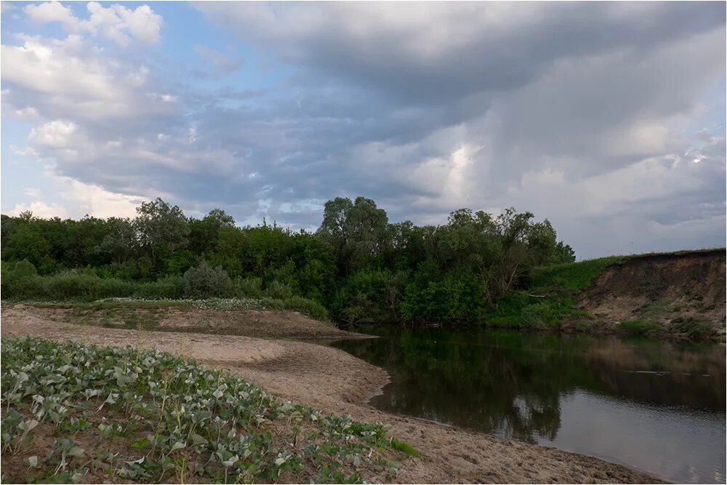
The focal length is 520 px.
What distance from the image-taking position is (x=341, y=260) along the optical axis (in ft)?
218

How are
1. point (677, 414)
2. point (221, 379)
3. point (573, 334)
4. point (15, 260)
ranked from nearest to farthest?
1. point (221, 379)
2. point (677, 414)
3. point (573, 334)
4. point (15, 260)

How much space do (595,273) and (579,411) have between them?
43.6 m

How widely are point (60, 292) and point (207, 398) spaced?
132 feet

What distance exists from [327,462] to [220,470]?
5.38 ft

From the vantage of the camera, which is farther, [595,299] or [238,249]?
[238,249]

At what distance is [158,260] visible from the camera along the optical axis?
6394cm

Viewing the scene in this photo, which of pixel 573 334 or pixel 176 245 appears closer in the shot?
pixel 573 334

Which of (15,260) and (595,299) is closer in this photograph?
(595,299)

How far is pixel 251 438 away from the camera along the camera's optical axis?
6.96 meters

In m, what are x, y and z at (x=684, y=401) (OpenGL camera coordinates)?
(11.01, -5.46, -18.00)

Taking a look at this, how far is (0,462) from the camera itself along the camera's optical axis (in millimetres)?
5414

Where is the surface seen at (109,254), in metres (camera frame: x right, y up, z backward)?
(-32.12, -1.56, -66.31)

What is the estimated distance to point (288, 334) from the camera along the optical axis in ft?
120

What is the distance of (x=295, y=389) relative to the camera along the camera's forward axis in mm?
14141

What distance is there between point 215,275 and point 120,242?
2502 cm

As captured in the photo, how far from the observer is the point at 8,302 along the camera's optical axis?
37625mm

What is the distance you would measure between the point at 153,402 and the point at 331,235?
198 ft

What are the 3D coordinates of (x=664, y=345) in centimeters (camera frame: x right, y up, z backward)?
(2124, -724, -3706)

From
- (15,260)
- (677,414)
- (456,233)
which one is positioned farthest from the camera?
(15,260)

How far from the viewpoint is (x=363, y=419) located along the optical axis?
12133 mm

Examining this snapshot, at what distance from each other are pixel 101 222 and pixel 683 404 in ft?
233

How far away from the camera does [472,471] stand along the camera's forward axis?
9234mm
